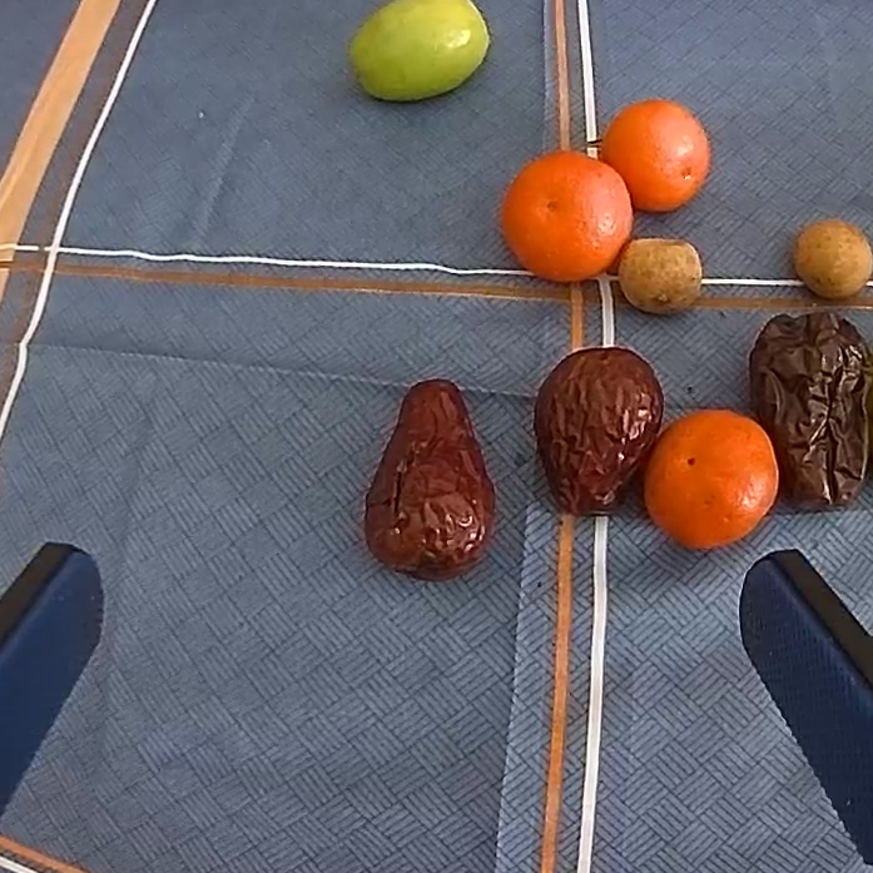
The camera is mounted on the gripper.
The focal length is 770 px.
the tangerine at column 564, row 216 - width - 0.04 m.
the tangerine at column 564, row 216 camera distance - 0.22 m.
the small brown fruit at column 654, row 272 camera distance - 0.22 m.
